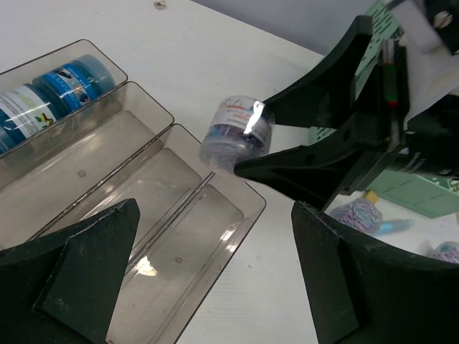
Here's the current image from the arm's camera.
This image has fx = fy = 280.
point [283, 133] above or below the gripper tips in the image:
above
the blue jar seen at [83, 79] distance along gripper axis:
8.1 inches
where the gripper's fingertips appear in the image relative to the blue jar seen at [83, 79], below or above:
below
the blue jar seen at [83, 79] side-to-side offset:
6.2 inches left
